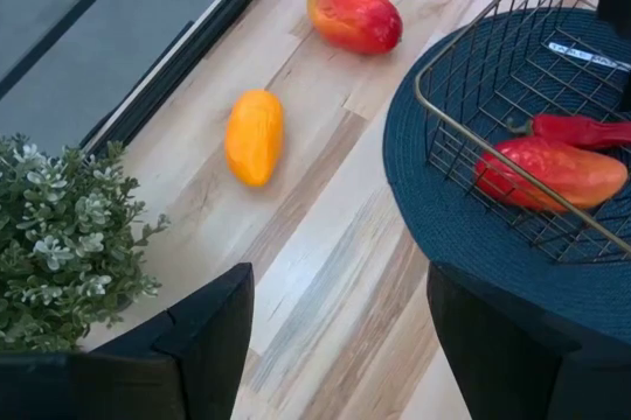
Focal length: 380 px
Q1. If we keep only the pixel columns to the left of the red-orange pepper at (x=575, y=130)'s center, is the bushy potted plant at (x=35, y=254)'s center kept?
A1. Yes.

Q2. Counting items across the picture from one side, which side, right or left, should you count from for the bushy potted plant at (x=35, y=254) to be counted after the red-orange pepper at (x=575, y=130)?
A2. Right.

